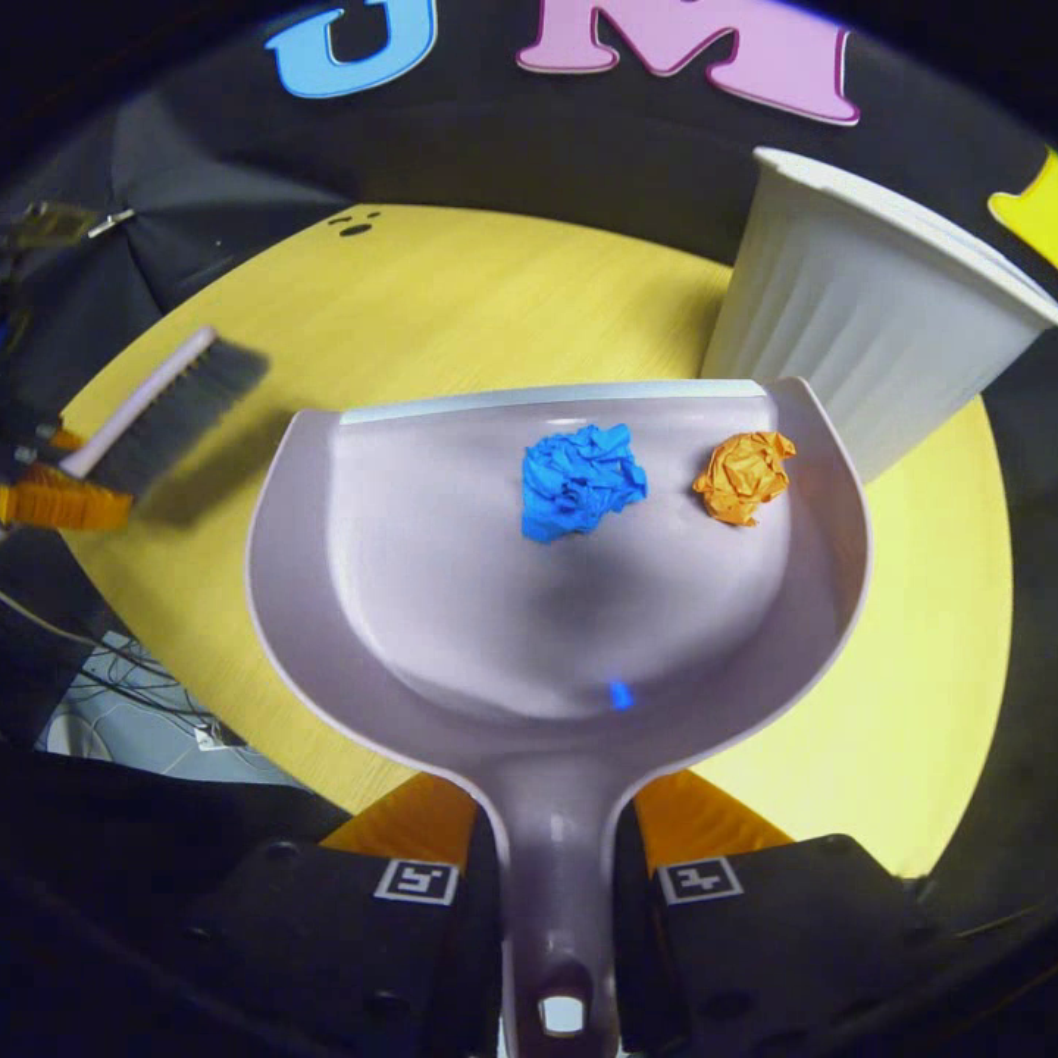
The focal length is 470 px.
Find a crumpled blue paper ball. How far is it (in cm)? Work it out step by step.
Pixel: (581, 482)
Endpoints: (522, 496), (637, 464)
Size in the image = sqrt((637 - 522)**2 + (496 - 464)**2) = 119 px
Physical size ~ 4.4 cm
Depth = focal length * physical size / size in the image = 470 * 4.4 / 119 = 17.4 cm
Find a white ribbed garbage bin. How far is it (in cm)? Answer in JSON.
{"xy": [875, 331], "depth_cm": 14.6}
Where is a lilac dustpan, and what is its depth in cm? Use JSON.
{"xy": [434, 588], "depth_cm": 16.4}
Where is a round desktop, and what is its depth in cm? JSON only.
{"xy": [463, 309], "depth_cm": 32.6}
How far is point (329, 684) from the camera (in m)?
0.123
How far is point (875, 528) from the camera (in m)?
0.244
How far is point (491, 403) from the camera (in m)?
0.181
